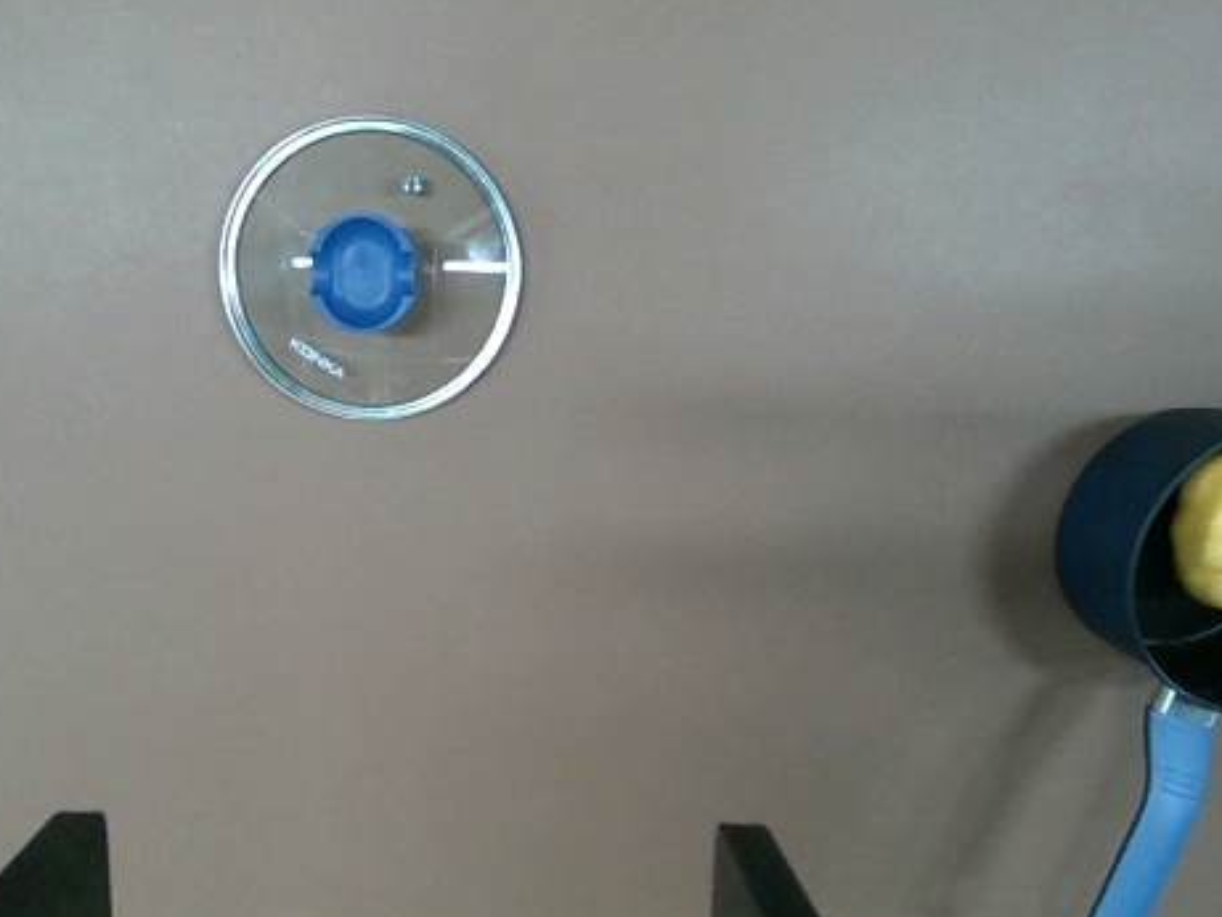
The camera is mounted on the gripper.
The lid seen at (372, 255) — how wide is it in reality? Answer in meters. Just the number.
0.173
